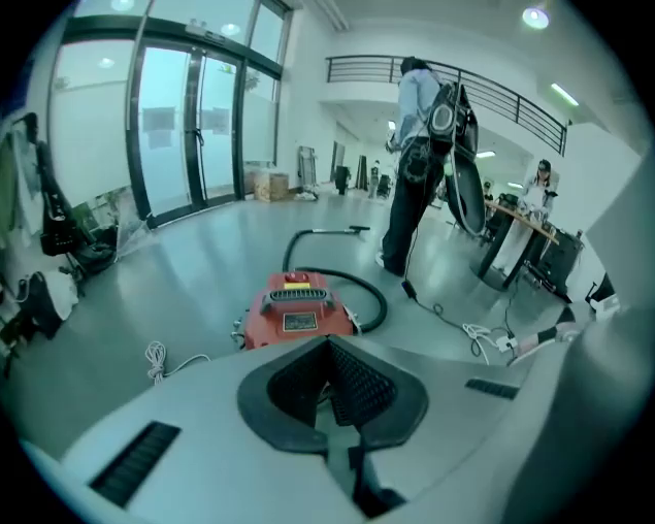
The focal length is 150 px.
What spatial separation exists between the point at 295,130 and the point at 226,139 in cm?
156.5

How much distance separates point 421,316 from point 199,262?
5.139 feet

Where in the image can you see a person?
(421, 153)

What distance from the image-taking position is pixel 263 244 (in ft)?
4.31

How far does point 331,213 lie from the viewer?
7.624 ft

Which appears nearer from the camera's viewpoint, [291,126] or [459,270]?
[459,270]

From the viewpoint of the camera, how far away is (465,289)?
1029 mm

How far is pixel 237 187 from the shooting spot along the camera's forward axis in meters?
2.36

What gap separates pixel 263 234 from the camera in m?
1.48

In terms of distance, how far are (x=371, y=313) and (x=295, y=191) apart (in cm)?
334.9

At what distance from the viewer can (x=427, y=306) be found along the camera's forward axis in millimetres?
859

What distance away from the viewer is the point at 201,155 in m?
1.57

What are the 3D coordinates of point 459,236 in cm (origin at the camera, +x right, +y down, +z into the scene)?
(234.3, -44.4, 228.2)

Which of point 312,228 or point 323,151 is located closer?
point 312,228

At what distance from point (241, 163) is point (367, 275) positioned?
8.907 ft

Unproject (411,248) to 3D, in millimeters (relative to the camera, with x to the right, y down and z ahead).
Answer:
(896, -148, 1559)

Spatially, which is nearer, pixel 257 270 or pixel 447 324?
pixel 447 324

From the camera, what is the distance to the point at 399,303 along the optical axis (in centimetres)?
87.3
